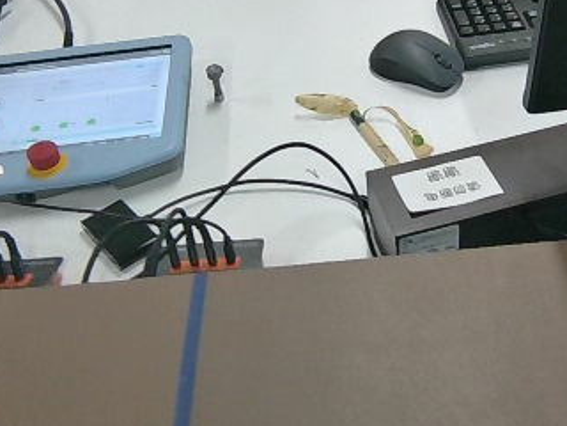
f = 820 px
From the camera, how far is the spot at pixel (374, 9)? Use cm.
~99.0 cm
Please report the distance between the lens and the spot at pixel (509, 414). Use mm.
~473 mm
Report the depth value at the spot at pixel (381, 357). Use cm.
~51.2 cm
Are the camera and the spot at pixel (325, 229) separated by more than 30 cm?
yes
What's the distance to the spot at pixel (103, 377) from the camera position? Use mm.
~530 mm
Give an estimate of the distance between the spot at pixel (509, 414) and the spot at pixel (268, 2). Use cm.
~69.0 cm
